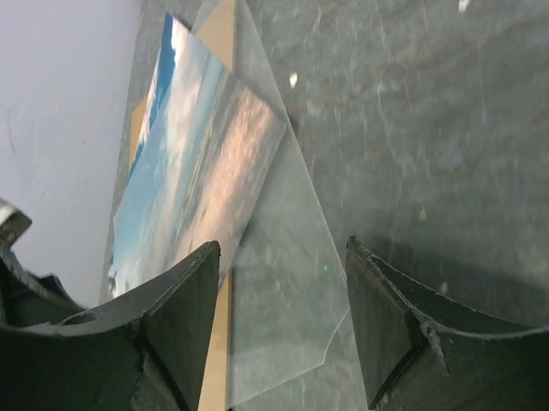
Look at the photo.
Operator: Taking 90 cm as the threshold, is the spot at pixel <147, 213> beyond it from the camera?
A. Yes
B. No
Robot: B. No
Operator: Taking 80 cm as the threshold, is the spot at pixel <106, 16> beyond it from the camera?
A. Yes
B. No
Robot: B. No
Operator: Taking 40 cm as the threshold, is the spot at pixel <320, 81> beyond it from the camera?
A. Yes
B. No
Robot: B. No
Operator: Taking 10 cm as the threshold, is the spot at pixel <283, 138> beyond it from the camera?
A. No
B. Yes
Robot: B. Yes
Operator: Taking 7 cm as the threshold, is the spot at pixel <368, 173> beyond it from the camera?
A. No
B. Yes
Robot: B. Yes
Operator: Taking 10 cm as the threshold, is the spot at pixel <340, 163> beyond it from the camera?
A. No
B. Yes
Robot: B. Yes
